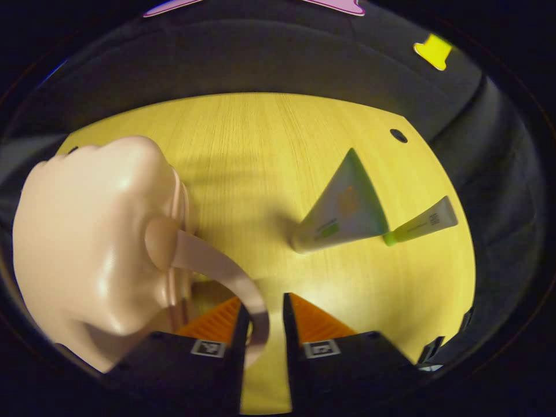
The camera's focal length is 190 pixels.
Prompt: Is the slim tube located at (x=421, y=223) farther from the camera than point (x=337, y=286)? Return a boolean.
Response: False

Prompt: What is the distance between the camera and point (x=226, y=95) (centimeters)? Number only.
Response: 33.9

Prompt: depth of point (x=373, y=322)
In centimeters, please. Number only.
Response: 18.1

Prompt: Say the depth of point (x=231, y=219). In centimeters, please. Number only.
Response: 22.4

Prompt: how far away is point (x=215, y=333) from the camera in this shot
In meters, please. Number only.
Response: 0.070

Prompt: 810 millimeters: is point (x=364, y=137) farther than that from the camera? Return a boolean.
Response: False

